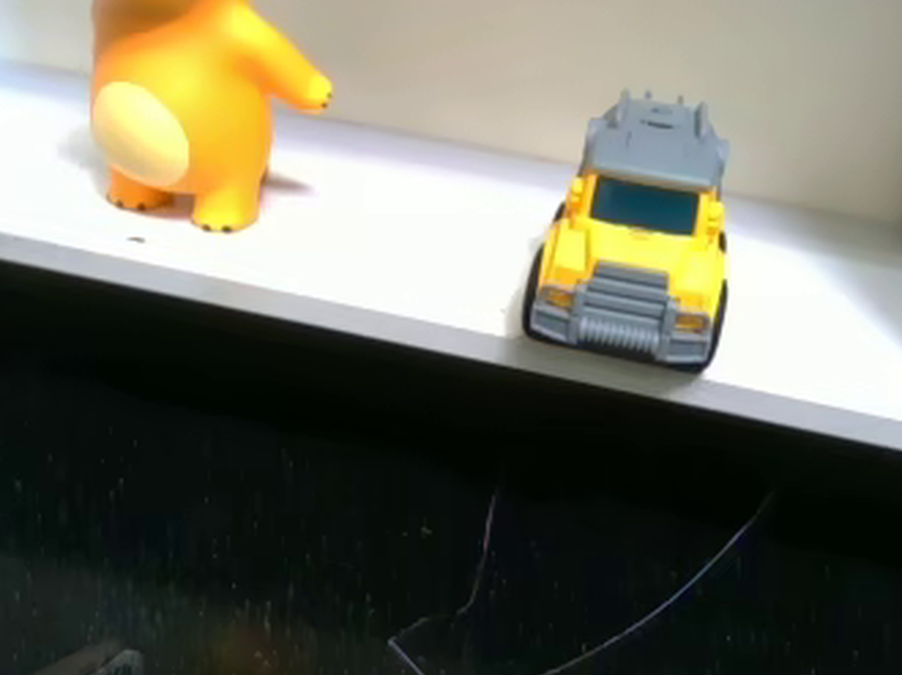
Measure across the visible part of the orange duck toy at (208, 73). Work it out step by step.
Physical span ~ 7.6 cm
Opposite edges: (91, 100), (301, 52)
Span in pixels = sqrt((301 - 91)**2 + (100 - 52)**2) = 215 px
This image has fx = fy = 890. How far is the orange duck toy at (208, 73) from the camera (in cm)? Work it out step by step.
Depth = focal length * physical span / span in pixels = 890 * 7.6 / 215 = 31.5 cm
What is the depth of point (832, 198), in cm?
44.4
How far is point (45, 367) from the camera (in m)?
0.422
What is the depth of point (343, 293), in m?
0.315
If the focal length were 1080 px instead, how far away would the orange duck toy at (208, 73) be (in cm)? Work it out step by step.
Depth = focal length * physical span / span in pixels = 1080 * 7.6 / 215 = 38.2 cm
